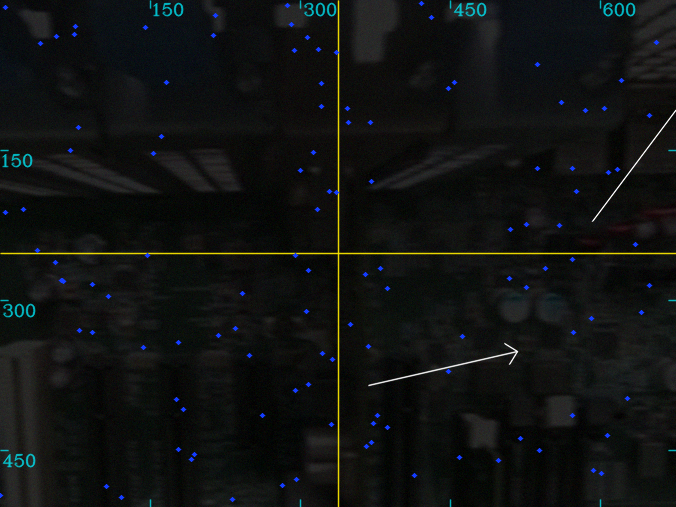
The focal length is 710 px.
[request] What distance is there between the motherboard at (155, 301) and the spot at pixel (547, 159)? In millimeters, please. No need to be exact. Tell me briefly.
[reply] About 109 mm apart.
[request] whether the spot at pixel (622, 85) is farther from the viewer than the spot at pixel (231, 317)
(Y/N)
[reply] N
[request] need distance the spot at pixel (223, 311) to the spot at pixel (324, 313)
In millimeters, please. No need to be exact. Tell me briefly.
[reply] 28 mm or so.
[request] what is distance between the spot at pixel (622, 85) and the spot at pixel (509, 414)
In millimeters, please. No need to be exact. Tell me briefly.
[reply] It's about 114 mm.
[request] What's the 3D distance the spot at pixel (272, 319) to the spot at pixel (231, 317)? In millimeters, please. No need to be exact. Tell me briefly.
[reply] Estimated: 11 mm.
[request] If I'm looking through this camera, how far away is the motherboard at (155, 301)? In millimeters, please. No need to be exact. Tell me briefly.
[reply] That's 190 mm.
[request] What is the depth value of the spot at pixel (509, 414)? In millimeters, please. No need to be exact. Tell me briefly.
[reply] Roughly 184 mm from the viewpoint.
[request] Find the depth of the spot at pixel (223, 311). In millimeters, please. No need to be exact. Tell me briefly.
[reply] Roughly 192 mm.
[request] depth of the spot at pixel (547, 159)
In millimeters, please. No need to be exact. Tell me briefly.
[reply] The depth is 189 mm.
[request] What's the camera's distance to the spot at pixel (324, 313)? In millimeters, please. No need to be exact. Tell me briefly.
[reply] Roughly 195 mm from the viewpoint.
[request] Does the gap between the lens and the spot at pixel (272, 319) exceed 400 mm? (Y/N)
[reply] N
